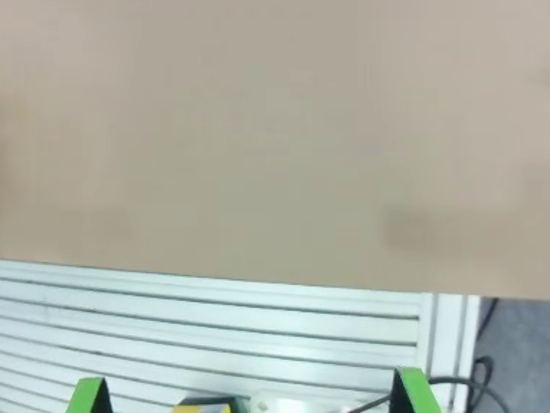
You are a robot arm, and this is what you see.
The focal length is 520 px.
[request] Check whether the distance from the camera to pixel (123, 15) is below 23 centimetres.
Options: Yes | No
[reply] No
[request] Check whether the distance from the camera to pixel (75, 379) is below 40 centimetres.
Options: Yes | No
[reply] No
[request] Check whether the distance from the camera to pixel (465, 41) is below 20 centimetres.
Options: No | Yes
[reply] No
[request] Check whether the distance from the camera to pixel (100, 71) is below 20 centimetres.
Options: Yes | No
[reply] No
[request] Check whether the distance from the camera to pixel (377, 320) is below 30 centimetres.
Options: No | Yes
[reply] No
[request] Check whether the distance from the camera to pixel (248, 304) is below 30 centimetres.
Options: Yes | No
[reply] No
